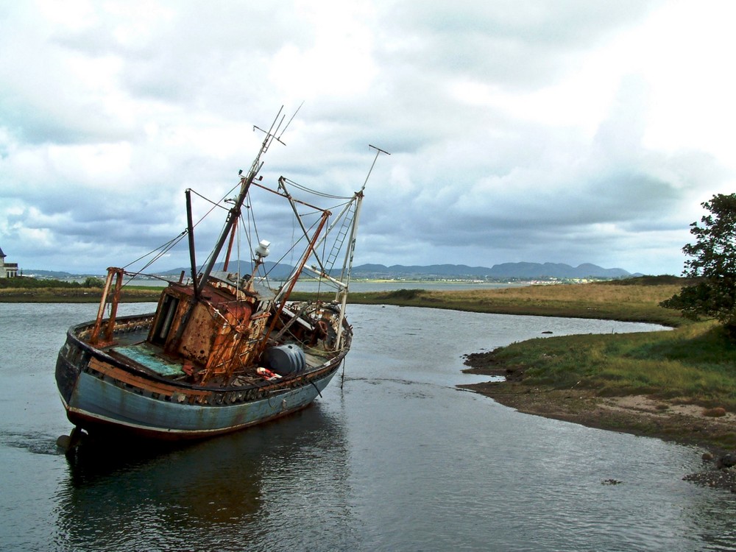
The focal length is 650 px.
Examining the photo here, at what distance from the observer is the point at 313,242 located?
2900cm

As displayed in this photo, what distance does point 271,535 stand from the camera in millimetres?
14750

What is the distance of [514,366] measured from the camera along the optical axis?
124 feet

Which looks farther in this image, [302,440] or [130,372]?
[302,440]

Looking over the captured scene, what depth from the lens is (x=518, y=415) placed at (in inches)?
1044

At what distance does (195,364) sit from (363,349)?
92.4 feet

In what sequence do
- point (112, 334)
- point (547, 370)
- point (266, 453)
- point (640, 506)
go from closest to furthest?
point (640, 506), point (266, 453), point (112, 334), point (547, 370)

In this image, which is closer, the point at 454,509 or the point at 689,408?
the point at 454,509

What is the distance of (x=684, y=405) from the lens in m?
24.4

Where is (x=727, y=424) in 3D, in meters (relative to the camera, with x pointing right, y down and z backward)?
(12.09, 4.99, -21.78)

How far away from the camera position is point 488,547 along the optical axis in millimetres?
14281

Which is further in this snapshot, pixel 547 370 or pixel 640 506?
pixel 547 370

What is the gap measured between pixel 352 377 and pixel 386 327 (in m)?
31.9

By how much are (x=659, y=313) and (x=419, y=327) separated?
2938 cm

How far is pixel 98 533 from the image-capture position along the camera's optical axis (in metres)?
14.4

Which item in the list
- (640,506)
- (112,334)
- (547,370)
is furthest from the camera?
(547,370)

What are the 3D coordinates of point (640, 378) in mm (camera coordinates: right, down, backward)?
(11986, 4513, -28469)

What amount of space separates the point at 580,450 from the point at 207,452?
39.6ft

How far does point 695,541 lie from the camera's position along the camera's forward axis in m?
14.2

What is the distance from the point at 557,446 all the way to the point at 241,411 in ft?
35.7

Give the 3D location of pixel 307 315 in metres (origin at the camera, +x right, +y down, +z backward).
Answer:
(-3.40, 2.20, -36.25)

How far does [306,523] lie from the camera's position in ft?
51.0

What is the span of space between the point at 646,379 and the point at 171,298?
20.1m
